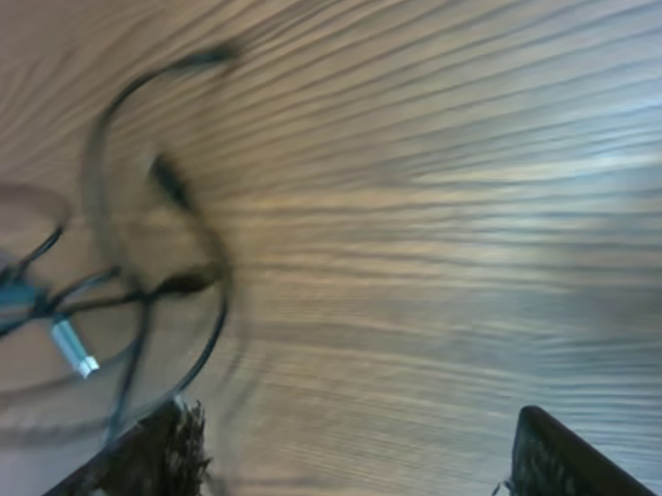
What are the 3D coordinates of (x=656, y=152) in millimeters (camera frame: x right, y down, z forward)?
(123, -36, 187)

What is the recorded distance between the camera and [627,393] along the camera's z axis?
205 millimetres

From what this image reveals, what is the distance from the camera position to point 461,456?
0.250 metres

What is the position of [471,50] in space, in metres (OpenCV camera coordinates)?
(0.061, -0.085, 0.221)

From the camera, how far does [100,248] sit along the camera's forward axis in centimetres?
38.6

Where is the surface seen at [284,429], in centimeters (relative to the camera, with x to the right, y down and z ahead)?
(-2.7, 10.6, 31.1)

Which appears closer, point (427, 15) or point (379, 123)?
point (427, 15)

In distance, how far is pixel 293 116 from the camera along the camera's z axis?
27.7 centimetres

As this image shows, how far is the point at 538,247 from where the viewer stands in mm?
216

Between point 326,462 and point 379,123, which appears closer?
point 379,123

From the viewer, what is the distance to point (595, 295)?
0.207m

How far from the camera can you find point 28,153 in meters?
0.422

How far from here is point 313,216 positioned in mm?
279

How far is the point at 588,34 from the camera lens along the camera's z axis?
0.639 feet

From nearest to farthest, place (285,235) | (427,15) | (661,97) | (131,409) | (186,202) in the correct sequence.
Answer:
(661,97) → (427,15) → (285,235) → (186,202) → (131,409)

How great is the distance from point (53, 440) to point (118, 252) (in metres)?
0.200

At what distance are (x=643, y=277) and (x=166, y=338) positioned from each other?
0.942ft

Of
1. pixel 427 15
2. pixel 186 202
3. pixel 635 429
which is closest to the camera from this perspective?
pixel 635 429

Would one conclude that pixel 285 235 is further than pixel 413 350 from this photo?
Yes

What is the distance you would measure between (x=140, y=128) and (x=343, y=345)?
19.5 centimetres

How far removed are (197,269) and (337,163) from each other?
0.405ft

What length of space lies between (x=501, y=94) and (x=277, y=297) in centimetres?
16.2

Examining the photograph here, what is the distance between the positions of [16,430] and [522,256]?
19.03 inches
